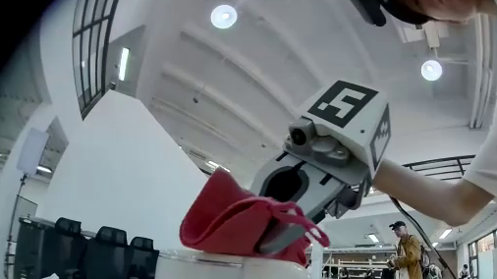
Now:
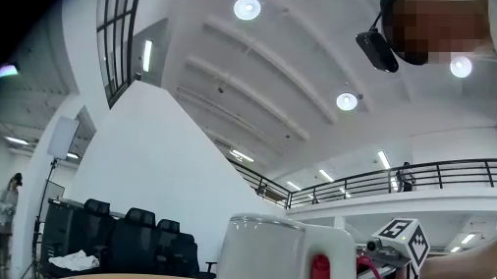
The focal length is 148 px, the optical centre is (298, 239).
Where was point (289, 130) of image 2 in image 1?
[264, 139]
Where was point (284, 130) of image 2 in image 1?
[259, 139]
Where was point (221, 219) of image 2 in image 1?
hidden
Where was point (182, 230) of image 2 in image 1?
[155, 247]
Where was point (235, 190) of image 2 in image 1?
hidden
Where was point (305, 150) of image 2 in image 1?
hidden
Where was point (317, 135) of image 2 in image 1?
hidden
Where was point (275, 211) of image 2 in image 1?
hidden
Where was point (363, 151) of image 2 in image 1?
hidden
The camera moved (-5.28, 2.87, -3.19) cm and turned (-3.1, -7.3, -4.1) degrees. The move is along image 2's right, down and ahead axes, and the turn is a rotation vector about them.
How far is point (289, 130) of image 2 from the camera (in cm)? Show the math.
Same point in image 1: (264, 139)
Lens distortion: too large to triangulate
Depth ~ 576.0 cm
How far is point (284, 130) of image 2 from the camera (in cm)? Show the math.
Same point in image 1: (259, 139)
Lens distortion: too large to triangulate
Depth ~ 576.3 cm
